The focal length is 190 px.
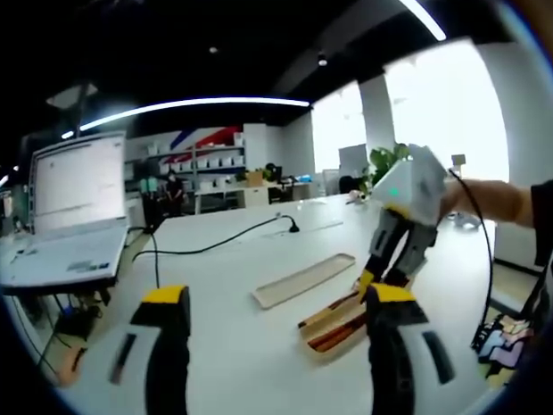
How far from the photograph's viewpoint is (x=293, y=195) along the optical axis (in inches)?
139.90

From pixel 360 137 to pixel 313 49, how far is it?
1.76m

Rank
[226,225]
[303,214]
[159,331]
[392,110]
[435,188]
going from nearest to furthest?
[159,331]
[435,188]
[226,225]
[303,214]
[392,110]

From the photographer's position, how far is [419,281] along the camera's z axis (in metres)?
0.26

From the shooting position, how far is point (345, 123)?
323.2 cm

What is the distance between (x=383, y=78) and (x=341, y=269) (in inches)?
125.37

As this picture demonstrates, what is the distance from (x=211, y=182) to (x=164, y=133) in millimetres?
2535

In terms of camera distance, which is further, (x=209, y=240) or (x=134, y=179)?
(x=134, y=179)

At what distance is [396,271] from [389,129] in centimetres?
291.7

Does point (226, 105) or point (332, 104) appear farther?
point (226, 105)

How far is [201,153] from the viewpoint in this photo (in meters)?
4.60

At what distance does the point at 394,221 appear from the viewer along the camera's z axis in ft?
0.65

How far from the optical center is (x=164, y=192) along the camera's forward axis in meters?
3.88

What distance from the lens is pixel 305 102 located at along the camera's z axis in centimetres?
386.7

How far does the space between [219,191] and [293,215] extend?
2.35 metres

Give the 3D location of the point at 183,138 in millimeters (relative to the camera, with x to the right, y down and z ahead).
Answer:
(-2555, -1866, 4414)

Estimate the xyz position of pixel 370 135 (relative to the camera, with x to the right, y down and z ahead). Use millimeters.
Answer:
(1552, -1192, 2646)

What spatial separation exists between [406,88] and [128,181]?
548.8 cm

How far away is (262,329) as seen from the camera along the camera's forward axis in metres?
0.22

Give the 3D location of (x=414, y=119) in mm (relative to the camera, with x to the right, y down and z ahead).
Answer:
(1937, -1240, 1880)

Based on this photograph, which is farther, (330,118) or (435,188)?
(330,118)

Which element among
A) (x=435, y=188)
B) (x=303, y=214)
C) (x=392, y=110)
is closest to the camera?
(x=435, y=188)

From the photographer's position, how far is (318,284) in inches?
12.55
